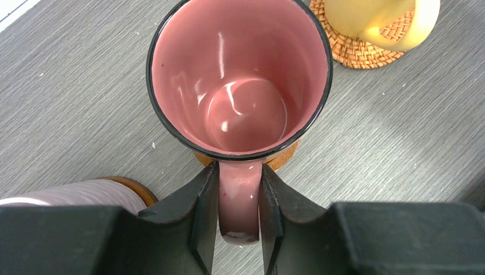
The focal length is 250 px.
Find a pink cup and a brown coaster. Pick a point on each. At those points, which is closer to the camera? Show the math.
Pink cup: pixel (239, 60), depth: about 15.1 cm
Brown coaster: pixel (359, 55), depth: about 23.4 cm
Depths: 15.1 < 23.4
Closer to the camera: pink cup
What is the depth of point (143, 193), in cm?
22.1
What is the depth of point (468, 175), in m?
0.219
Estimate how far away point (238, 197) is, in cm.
11.5
